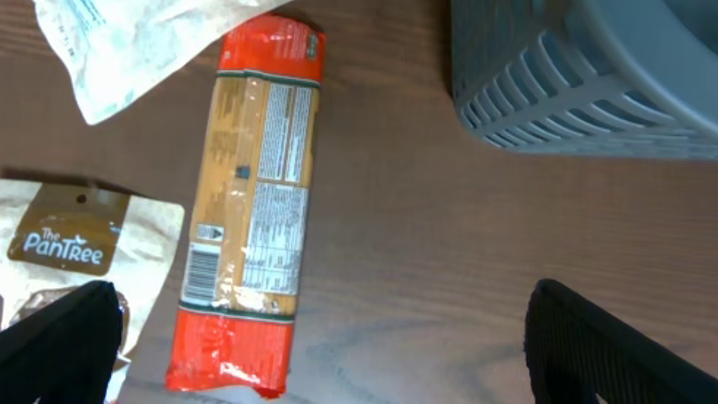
If the orange pack and the PanTree pouch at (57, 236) are sorted by x with reverse=False, which ends up last, the PanTree pouch or the orange pack?
(a) the PanTree pouch
(b) the orange pack
b
Which horizontal direction in the image must a gripper holding the PanTree pouch go to deliver it to the orange pack, left or right?
(a) right
(b) left
a
